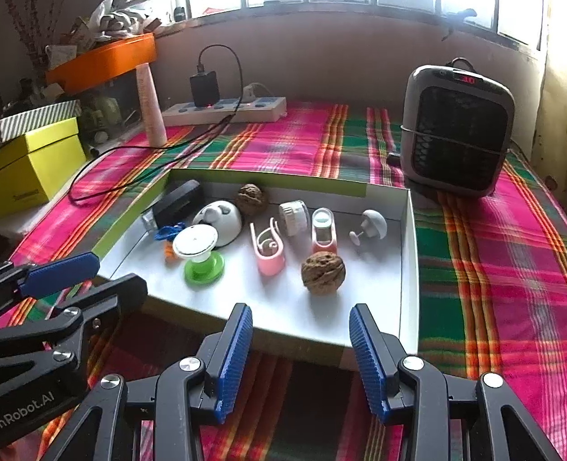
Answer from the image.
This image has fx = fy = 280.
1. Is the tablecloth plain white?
No, it has a colorful plaid pattern.
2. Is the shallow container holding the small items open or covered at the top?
It is open at the top.
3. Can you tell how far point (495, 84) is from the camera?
about 7.1in
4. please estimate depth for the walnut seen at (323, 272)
about 6.9in
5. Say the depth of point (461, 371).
about 5.2in
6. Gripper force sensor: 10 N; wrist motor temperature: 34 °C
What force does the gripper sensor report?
The gripper force sensor reports 10 N.
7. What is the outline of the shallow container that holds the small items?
Rectangular with straight sides
